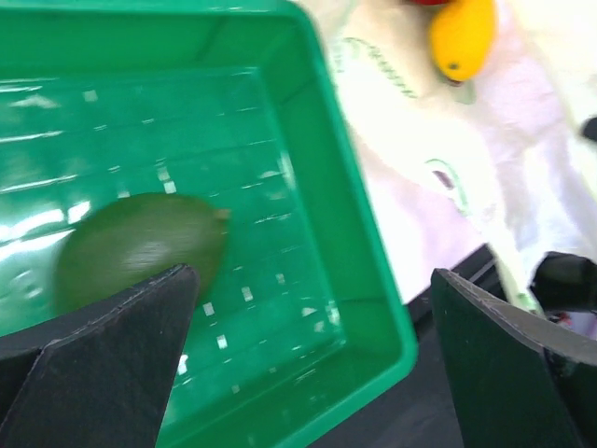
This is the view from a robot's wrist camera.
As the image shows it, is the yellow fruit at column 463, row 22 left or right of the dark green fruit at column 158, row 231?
right

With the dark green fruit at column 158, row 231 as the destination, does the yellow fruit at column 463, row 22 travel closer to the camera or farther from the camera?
closer

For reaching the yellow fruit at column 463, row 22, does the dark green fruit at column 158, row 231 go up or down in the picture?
up

